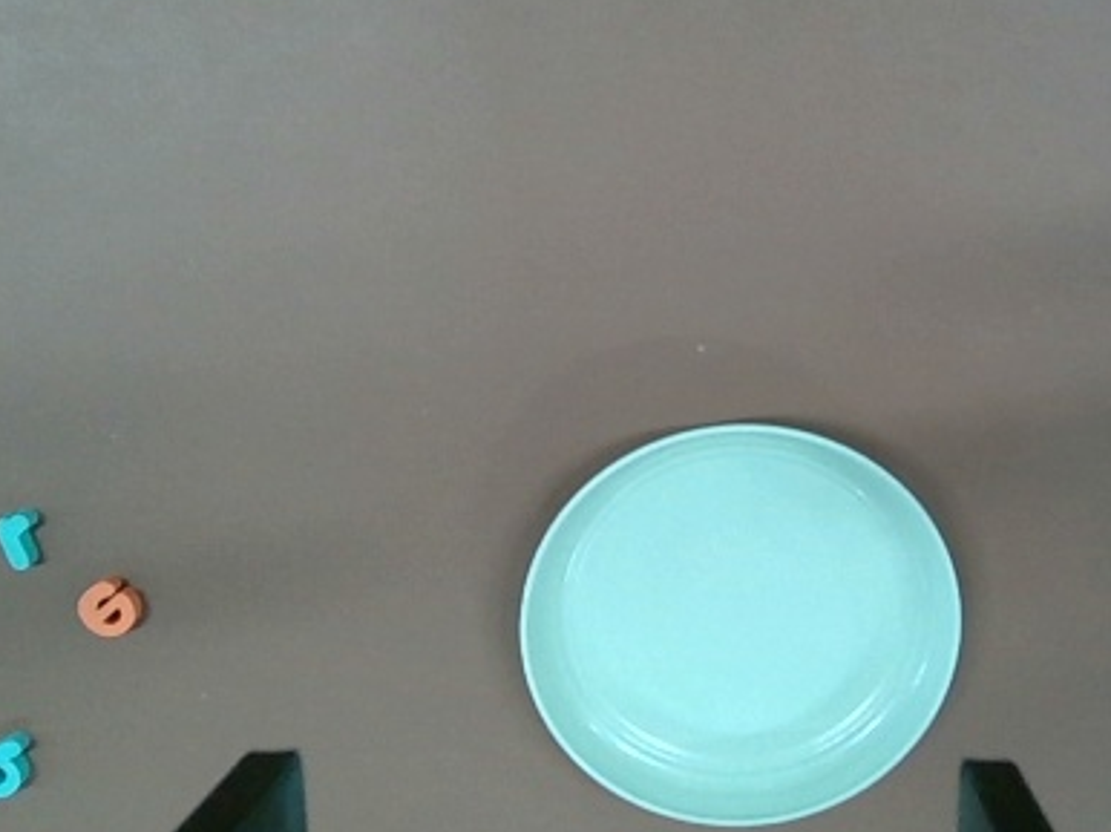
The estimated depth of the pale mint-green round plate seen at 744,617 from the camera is 52 cm.
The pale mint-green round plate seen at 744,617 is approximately 20 cm in width.
